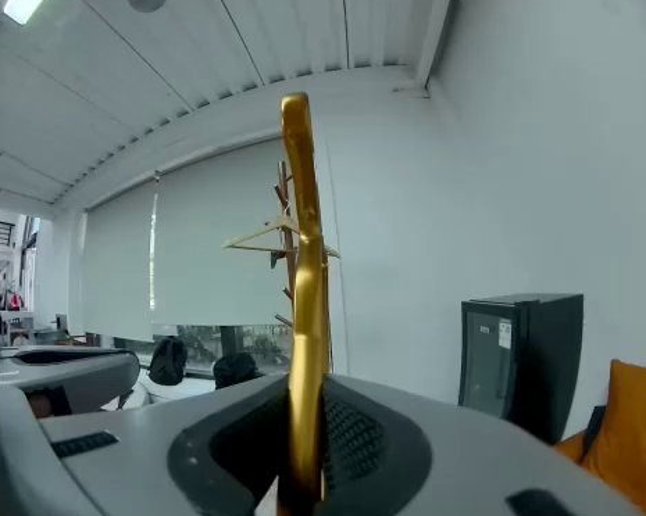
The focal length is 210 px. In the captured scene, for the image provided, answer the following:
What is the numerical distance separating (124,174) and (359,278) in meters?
2.755

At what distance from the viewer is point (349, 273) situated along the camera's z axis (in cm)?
130.0

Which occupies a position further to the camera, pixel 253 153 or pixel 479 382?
pixel 253 153

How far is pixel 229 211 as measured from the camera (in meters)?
1.658

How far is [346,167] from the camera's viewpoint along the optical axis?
140.0 cm

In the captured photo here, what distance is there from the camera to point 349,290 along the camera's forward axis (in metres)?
1.285

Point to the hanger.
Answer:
(279, 222)

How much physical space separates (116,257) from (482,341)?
3256 millimetres

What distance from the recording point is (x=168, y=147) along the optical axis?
5.314 feet

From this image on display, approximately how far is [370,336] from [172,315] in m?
1.710

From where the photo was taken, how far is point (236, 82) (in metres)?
1.405

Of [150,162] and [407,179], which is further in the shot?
[150,162]

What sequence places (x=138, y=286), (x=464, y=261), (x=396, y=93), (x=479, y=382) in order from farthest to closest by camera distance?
1. (x=138, y=286)
2. (x=396, y=93)
3. (x=464, y=261)
4. (x=479, y=382)

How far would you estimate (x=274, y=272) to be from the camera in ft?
5.065

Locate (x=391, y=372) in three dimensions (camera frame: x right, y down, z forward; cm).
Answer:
(44.0, 71.3, 118.6)

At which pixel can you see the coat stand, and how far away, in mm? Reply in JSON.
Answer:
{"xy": [284, 187], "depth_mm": 832}

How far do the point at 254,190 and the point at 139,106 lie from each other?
141.7cm

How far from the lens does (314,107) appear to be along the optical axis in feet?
4.934

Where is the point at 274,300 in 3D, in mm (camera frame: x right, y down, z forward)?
(-363, 317, 1516)
